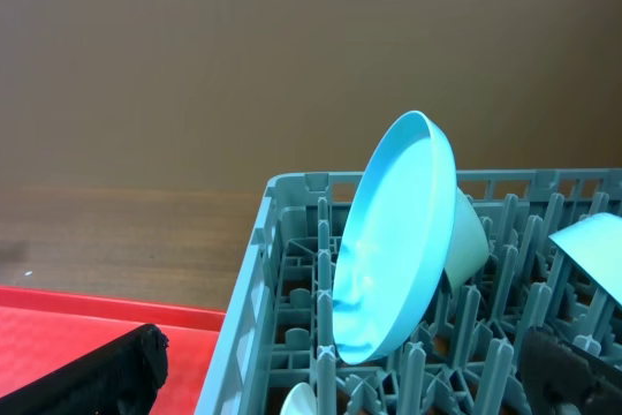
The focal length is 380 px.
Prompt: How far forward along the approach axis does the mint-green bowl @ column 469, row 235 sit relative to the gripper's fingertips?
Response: Approximately 0.203 m

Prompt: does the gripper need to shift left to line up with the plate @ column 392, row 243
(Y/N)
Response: N

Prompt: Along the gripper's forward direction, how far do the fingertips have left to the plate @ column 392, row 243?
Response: Approximately 0.207 m

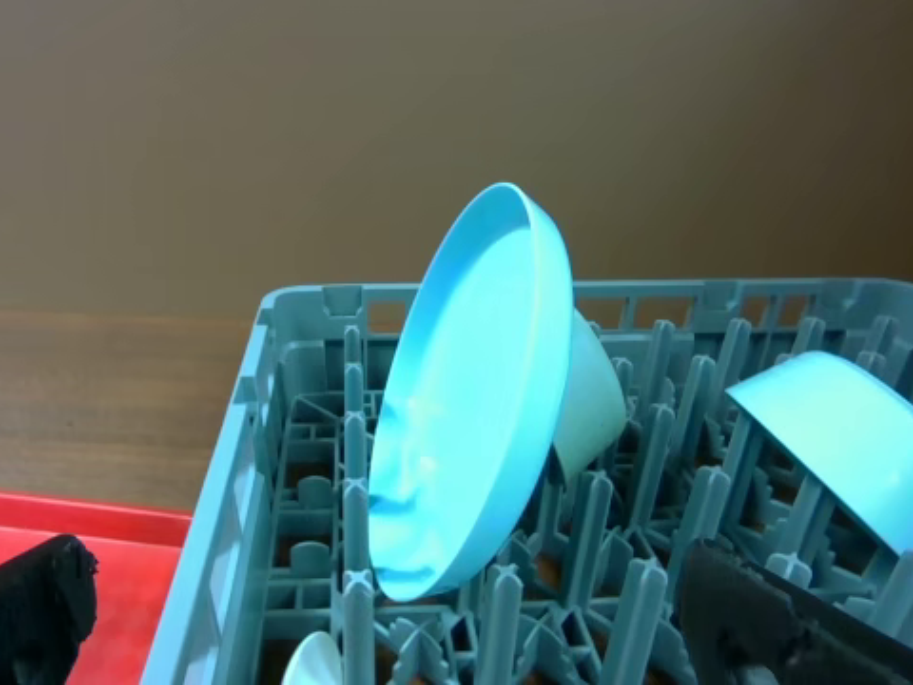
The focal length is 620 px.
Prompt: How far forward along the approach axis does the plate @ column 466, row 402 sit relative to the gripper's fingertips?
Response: Approximately 0.206 m

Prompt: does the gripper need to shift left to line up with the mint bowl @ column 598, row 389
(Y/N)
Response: N

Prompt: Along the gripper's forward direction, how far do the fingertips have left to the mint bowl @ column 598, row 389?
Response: Approximately 0.204 m

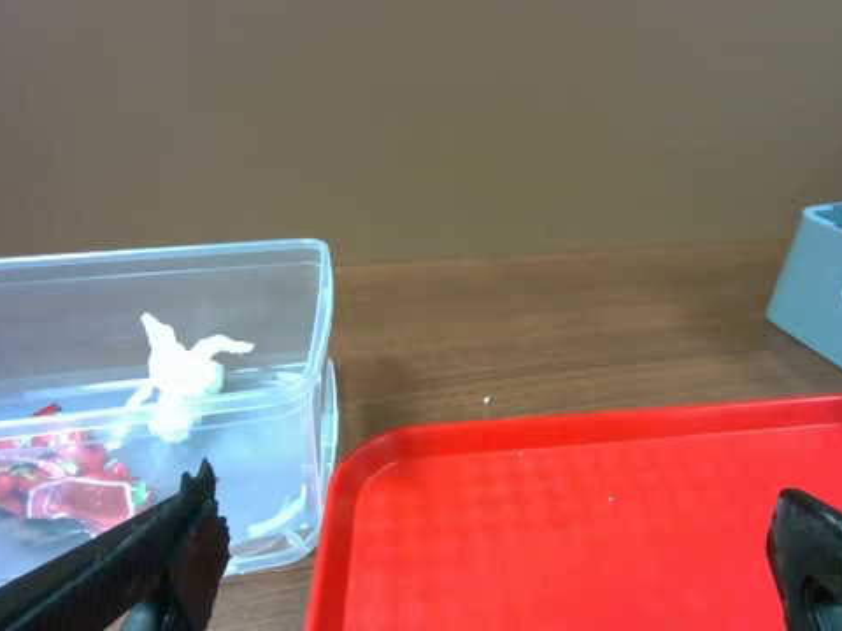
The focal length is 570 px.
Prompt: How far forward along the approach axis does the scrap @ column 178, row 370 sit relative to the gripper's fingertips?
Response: Approximately 0.254 m

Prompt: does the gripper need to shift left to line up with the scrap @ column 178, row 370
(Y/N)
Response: Y

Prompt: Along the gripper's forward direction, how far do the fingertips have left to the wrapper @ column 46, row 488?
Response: Approximately 0.114 m

